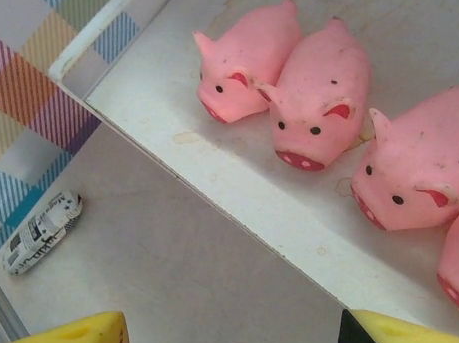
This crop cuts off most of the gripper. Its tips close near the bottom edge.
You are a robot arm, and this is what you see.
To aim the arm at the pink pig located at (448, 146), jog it 5.5 cm right and 3.7 cm up.
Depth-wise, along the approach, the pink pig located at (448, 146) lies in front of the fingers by 2.6 cm.
